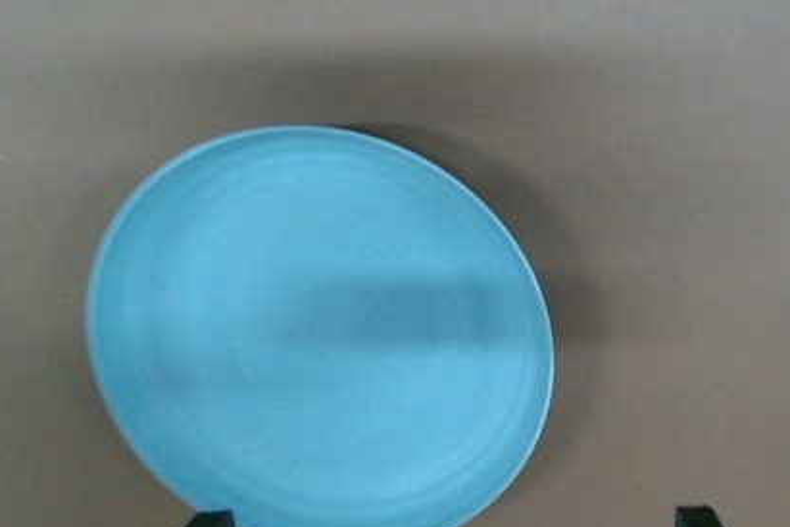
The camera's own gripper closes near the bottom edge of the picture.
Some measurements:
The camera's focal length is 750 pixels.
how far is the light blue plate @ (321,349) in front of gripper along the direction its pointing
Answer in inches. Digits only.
6.8
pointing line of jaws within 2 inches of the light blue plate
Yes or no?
no
